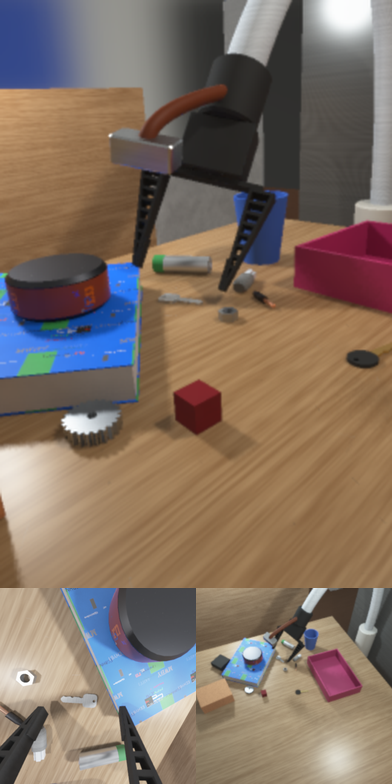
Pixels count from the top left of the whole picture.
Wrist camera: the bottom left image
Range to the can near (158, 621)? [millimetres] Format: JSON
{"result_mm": 75}
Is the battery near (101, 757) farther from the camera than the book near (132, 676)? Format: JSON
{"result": true}
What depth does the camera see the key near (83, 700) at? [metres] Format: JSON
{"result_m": 0.139}
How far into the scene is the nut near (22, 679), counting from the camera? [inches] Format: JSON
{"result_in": 4.8}
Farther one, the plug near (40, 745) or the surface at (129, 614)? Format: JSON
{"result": "plug near (40, 745)"}
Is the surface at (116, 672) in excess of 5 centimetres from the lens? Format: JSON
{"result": true}
